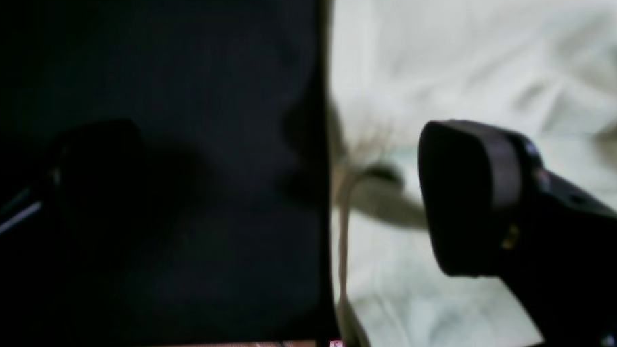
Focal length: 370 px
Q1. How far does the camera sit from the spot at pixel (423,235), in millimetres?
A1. 182 millimetres

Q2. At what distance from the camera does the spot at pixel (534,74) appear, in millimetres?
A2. 198 millimetres

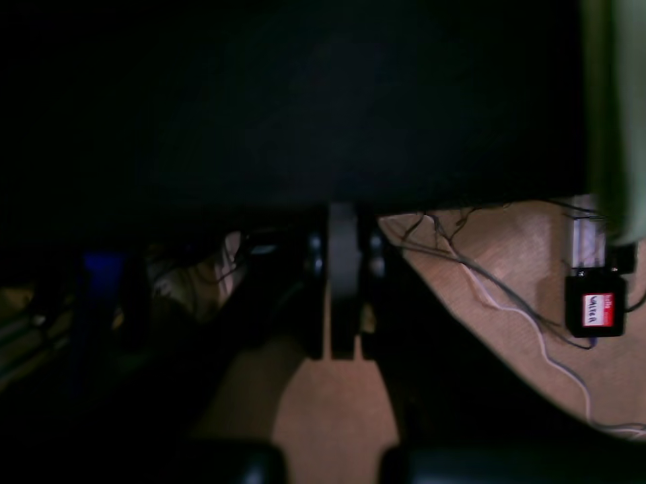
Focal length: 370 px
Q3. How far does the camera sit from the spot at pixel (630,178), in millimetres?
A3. 89 millimetres

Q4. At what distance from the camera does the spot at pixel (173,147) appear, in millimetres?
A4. 131 millimetres

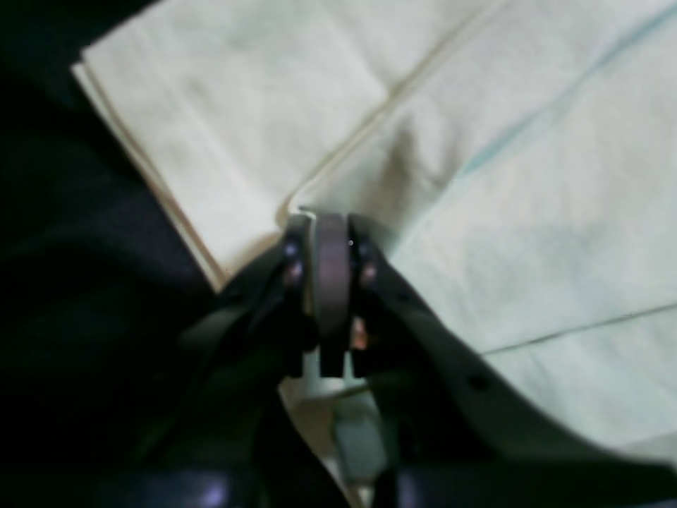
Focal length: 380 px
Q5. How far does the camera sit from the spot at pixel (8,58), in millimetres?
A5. 120 millimetres

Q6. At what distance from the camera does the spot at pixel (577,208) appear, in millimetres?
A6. 121 millimetres

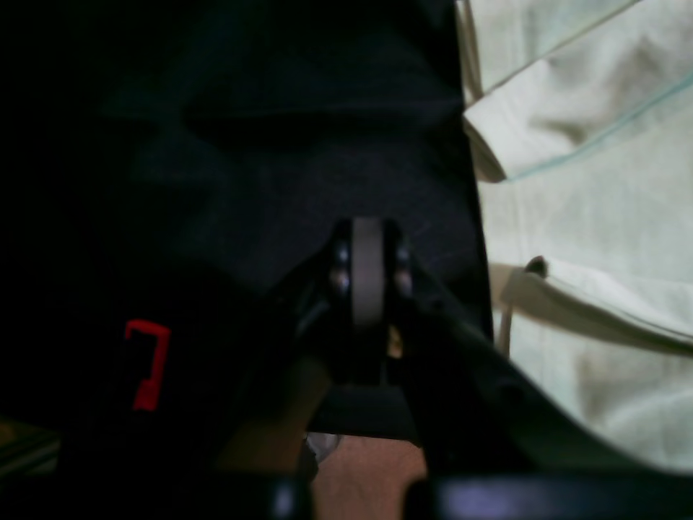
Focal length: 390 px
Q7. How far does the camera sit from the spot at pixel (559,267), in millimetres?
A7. 153 millimetres

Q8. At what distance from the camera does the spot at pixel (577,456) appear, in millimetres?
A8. 52 millimetres

